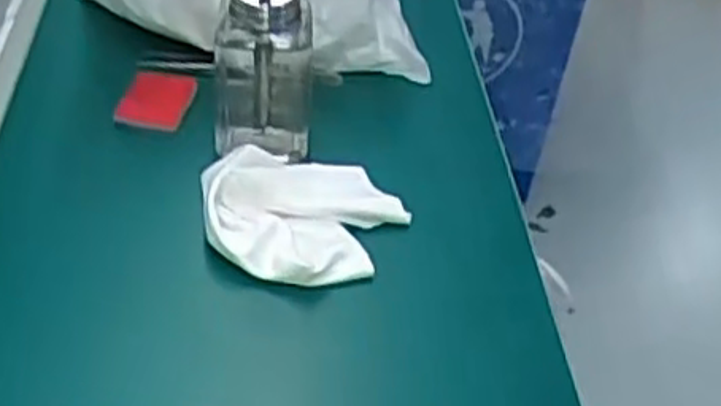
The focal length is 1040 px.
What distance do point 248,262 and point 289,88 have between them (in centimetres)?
13.1

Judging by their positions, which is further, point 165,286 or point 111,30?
point 111,30

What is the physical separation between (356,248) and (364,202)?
35 mm

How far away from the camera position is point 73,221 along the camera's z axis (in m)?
0.532

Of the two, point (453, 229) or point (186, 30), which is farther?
point (186, 30)

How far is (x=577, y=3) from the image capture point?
147.9cm

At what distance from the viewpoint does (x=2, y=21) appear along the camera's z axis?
2.195 feet

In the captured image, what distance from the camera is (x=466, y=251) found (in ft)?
1.813

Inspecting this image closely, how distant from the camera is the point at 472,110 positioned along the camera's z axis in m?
0.668

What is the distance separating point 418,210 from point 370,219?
31 mm

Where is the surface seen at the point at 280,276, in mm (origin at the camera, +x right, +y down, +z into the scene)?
(-39, 36, 503)

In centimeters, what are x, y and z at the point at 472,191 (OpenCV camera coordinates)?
(6.5, -0.7, 61.0)

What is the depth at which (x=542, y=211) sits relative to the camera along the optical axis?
176.7cm

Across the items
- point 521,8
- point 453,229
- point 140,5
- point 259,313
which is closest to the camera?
point 259,313

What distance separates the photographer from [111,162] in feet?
1.861

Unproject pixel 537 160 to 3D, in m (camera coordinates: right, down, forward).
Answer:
(0.271, -0.065, 1.607)

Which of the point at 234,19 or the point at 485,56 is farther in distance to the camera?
the point at 485,56

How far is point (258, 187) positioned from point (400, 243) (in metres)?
0.081

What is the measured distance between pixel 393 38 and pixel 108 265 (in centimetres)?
24.9

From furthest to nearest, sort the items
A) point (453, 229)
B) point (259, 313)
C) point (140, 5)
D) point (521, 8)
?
1. point (521, 8)
2. point (140, 5)
3. point (453, 229)
4. point (259, 313)

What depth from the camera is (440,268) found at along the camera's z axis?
540 millimetres

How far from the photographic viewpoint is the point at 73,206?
0.538m

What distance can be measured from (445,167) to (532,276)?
9.7 cm
